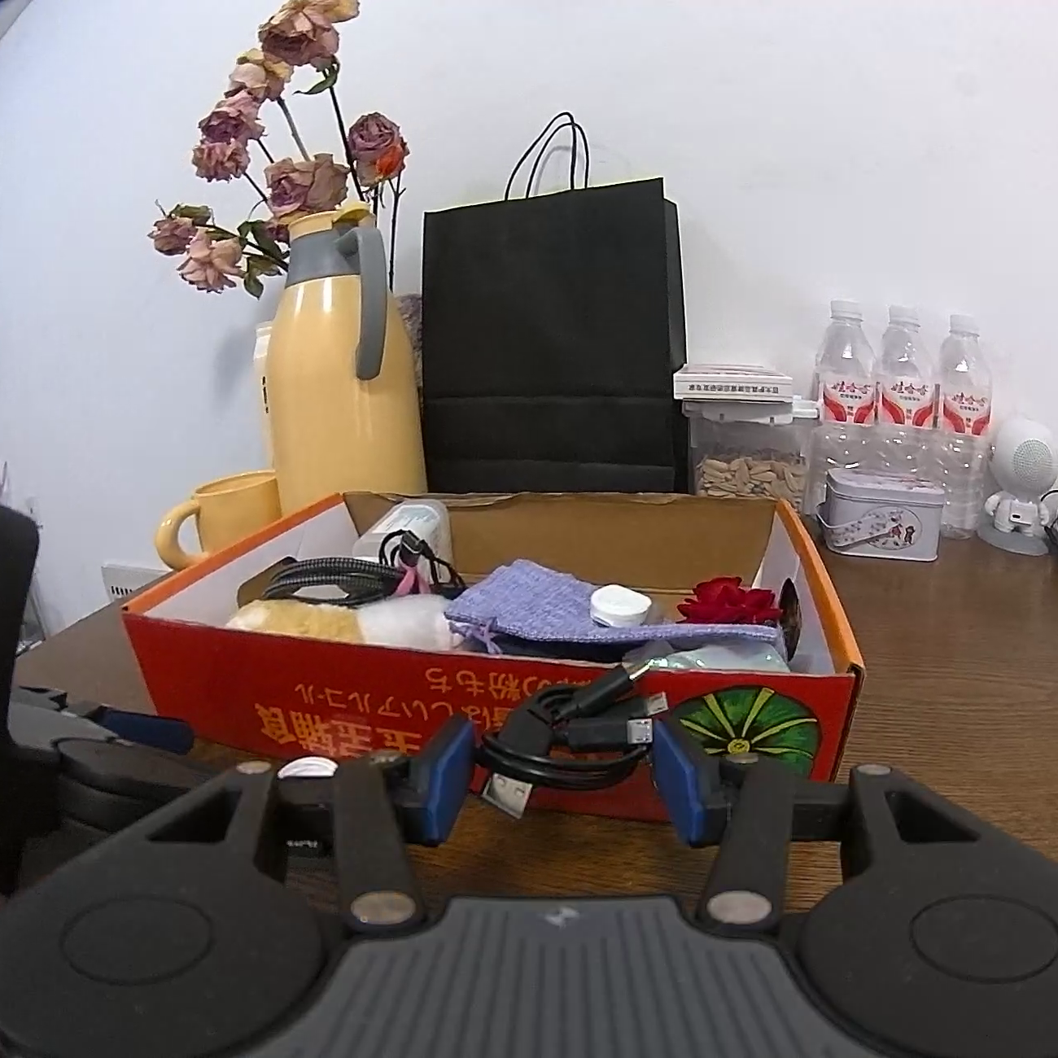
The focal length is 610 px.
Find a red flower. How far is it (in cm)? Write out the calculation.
Pixel: (723, 601)
Edge pixels: (686, 599), (776, 601)
Span in pixels = √((776 - 686)² + (601 - 599)²) = 90 px
Real span ≈ 4.9 cm
Distance = focal length · real span / span in pixels = 610 · 4.9 / 90 = 33.2 cm
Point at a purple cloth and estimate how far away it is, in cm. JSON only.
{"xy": [524, 601], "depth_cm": 28.3}
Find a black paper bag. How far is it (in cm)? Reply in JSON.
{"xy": [552, 299], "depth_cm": 51.1}
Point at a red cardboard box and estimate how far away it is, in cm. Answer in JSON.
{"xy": [276, 696], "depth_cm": 23.2}
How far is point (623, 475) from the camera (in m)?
0.544
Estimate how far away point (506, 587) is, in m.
0.290
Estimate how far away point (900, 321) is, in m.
0.485
